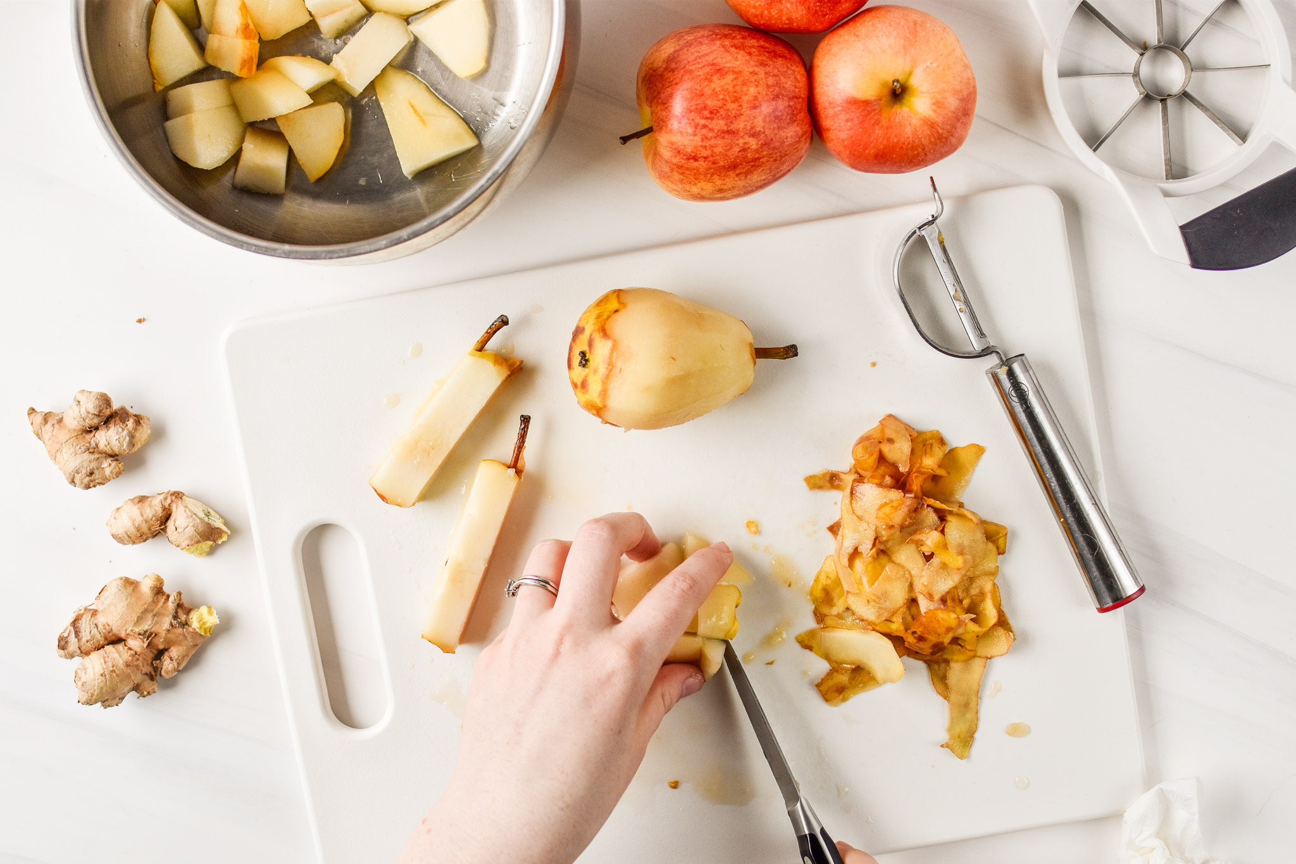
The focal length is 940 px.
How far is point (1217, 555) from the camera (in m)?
0.437
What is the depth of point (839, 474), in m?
0.425
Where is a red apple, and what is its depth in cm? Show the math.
Position in the image: (722, 112)
Endpoints: (686, 200), (756, 30)
Span in pixels = sqrt((756 - 686)^2 + (200 - 30)^2) = 184 px
Real span: about 7.5 cm
Distance from the camera = focal length * real span / span in pixels = 940 * 7.5 / 184 = 38.3 cm
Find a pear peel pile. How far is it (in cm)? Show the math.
Position in the image: (909, 575)
Endpoints: (896, 417), (945, 746)
Span in pixels = sqrt((945 - 896)^2 + (746 - 417)^2) = 333 px
Real span: about 14.8 cm
Distance from the camera = focal length * real span / span in pixels = 940 * 14.8 / 333 = 41.8 cm
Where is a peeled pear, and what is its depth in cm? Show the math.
Position in the image: (659, 357)
Endpoints: (568, 360), (796, 355)
Span in pixels = sqrt((796 - 568)^2 + (360 - 355)^2) = 228 px
Real span: about 9.5 cm
Distance from the camera = focal length * real span / span in pixels = 940 * 9.5 / 228 = 39.2 cm
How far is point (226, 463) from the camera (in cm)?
44.7
